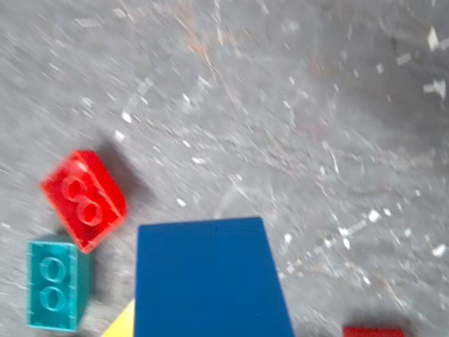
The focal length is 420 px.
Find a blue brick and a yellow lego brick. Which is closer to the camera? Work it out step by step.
Blue brick: pixel (59, 265), depth ~ 24.8 cm
Yellow lego brick: pixel (113, 333), depth ~ 22.3 cm
Comparison: 22.3 < 24.8
Closer to the camera: yellow lego brick
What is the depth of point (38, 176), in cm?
27.0
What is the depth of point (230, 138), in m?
0.24
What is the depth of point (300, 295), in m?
0.24
